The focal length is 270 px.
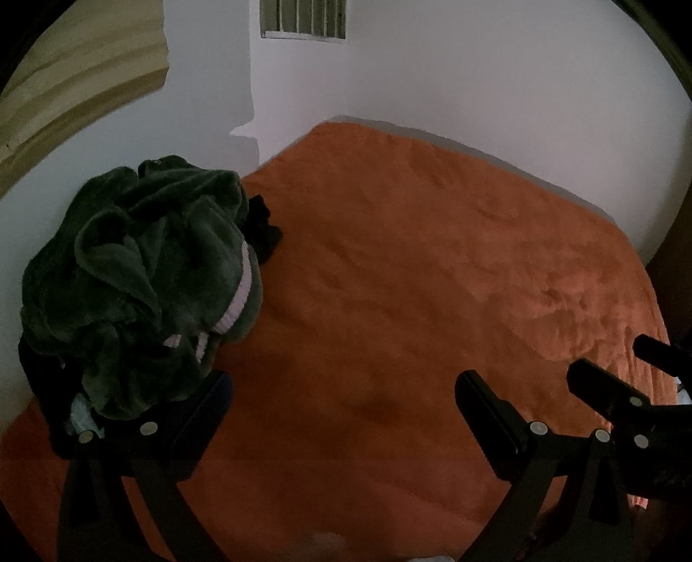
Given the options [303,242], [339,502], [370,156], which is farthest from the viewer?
[370,156]

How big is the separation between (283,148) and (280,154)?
26 mm

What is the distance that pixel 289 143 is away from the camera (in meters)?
0.757

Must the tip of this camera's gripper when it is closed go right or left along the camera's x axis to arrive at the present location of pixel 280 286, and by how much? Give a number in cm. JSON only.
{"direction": "left", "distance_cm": 10.6}

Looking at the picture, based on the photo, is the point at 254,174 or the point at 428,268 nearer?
the point at 428,268

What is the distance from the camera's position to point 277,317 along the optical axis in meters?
0.425

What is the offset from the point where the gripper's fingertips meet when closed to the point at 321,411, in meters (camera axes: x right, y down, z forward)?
(-0.027, 0.125, 0.206)

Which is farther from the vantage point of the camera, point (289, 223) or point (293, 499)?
point (289, 223)

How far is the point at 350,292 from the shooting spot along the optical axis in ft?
1.476

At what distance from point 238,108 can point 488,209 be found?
2.316 feet

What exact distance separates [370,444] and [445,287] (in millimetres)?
293

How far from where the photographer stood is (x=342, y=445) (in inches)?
12.10

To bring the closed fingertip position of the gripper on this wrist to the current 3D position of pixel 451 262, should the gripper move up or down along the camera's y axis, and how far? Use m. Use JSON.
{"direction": "up", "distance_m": 0.096}

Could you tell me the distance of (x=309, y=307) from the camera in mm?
435

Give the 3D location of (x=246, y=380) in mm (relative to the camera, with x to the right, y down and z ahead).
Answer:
(-139, 128, 362)

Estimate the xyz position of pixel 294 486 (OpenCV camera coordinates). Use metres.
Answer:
(-0.059, 0.246, 0.271)

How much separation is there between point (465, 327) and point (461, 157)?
1.992 ft

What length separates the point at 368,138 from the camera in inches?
30.70

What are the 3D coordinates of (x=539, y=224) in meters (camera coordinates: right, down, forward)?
(0.553, -0.192, 0.572)

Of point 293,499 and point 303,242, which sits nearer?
point 293,499

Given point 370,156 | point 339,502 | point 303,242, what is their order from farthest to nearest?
point 370,156 → point 303,242 → point 339,502

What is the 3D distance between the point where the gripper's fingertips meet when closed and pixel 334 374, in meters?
0.251

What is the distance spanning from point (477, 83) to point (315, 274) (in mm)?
961

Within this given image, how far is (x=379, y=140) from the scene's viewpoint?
0.769 m

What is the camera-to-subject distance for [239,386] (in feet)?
1.166

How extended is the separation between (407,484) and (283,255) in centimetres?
44.1

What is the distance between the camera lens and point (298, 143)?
2.532 feet
